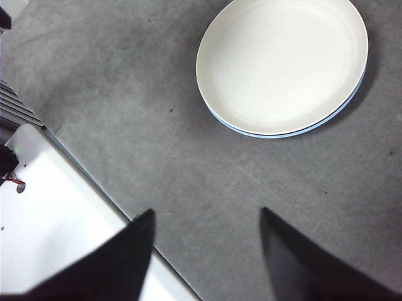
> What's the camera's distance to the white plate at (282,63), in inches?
14.4
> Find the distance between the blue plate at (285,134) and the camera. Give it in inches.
12.7
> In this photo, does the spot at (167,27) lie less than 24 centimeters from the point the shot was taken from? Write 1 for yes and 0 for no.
0
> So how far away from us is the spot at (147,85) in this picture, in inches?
17.3
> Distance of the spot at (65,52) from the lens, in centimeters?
53.0
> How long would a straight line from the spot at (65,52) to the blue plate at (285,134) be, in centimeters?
44.0
